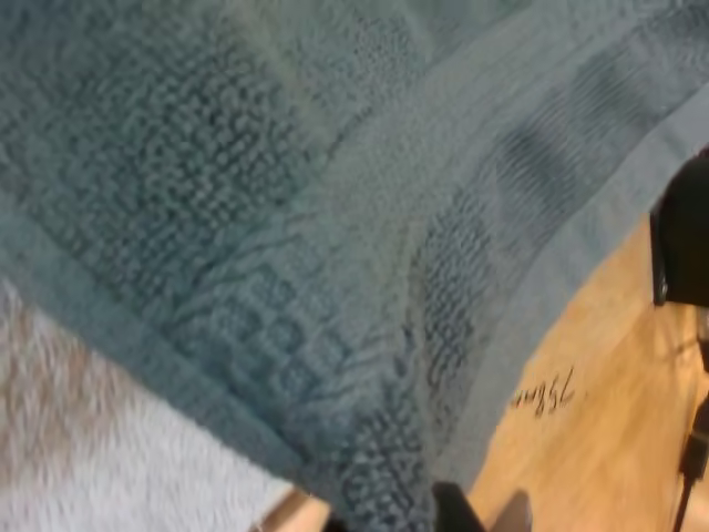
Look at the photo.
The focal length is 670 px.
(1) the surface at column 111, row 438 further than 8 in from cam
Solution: No
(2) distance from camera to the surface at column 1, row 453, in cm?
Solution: 14.0 cm from the camera.
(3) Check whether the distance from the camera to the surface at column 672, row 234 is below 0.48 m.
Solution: Yes
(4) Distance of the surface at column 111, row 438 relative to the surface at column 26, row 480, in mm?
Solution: Around 20 mm, point to point.
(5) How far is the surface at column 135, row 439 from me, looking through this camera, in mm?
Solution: Maybe 162 mm.
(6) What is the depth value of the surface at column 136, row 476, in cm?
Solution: I'd say 16.3 cm.
